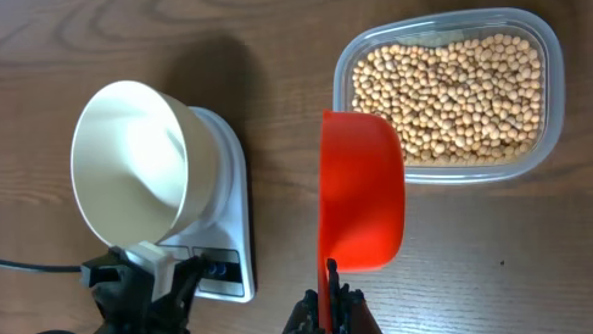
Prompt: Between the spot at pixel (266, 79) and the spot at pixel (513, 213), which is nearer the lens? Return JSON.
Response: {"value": "spot at pixel (513, 213)"}

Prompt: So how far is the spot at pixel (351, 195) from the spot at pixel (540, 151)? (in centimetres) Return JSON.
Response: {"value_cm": 20.8}

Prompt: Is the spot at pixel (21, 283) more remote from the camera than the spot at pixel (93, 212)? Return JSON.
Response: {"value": true}

